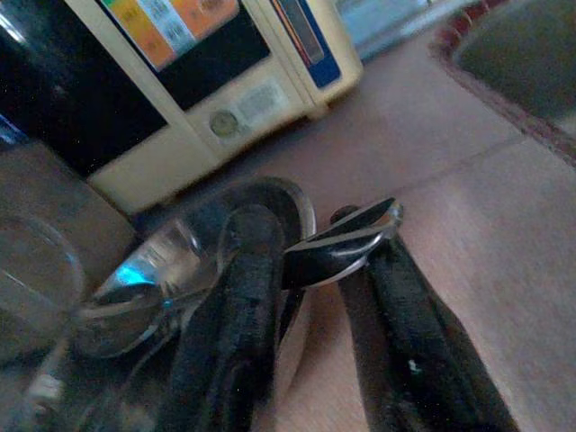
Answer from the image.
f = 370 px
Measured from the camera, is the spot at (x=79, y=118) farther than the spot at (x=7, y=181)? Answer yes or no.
Yes
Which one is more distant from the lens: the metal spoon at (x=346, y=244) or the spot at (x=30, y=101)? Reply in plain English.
It's the spot at (x=30, y=101).
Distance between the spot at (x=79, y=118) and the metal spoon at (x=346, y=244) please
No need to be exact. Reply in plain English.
Roughly 0.24 m in a straight line.
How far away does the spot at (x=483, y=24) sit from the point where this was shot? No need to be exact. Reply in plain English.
0.28 m from the camera.
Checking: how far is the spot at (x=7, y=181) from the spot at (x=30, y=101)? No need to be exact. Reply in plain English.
It's about 0.07 m.
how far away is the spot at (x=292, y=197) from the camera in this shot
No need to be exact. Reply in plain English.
It's about 0.16 m away.
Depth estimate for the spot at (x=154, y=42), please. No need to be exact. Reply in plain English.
0.22 m or so.
